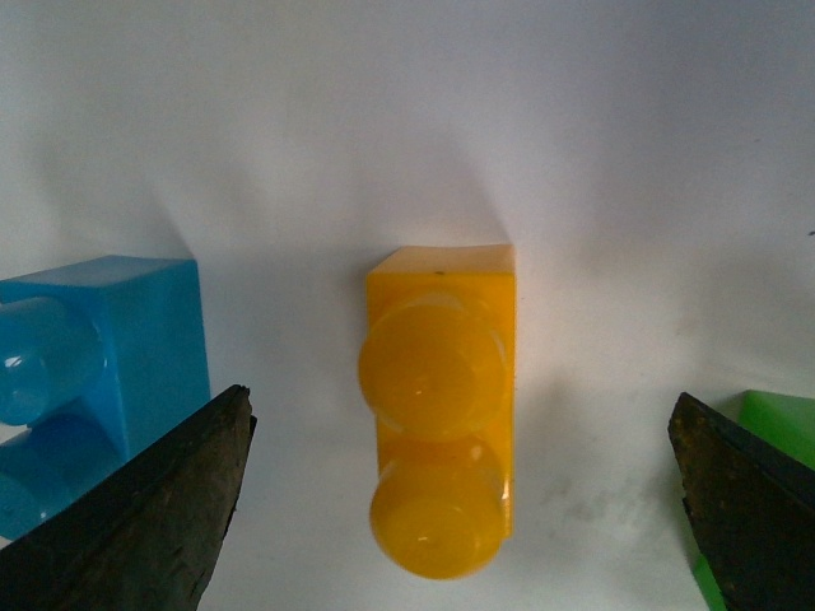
- Does the blue brick located at (89, 369) appear on the left or right relative to the tool tip?
- left
- Give the straight-line distance between the yellow block located at (439, 414) and the tool tip.
- 7mm
- I want to know how far the blue brick located at (89, 369) is from the camera.
- 125mm
